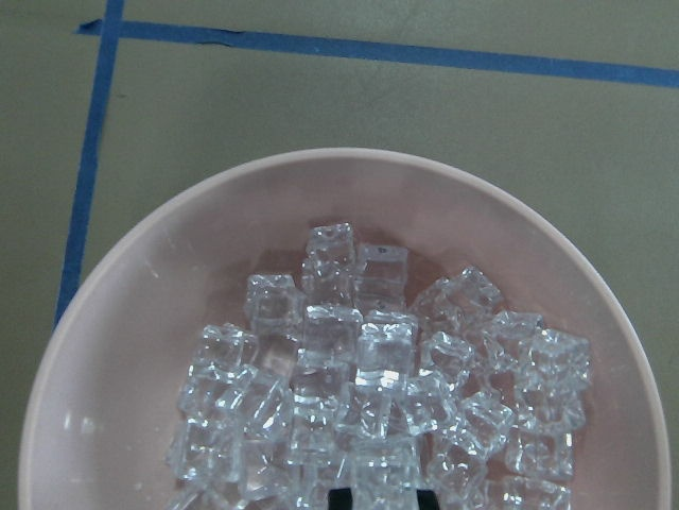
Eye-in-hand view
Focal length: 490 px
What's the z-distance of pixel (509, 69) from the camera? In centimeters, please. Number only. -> 27.0
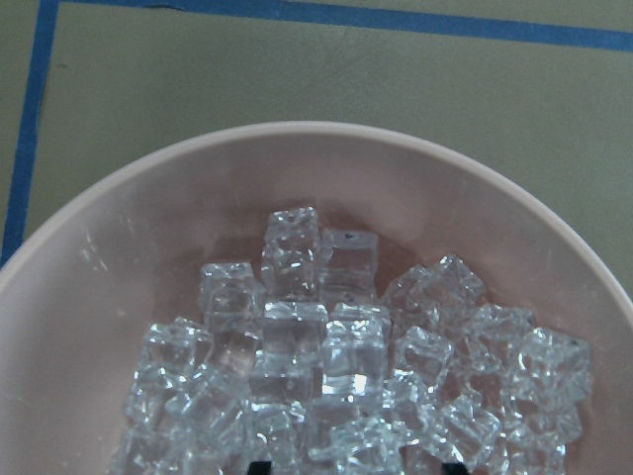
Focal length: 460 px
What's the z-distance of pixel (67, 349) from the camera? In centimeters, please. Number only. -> 15.2
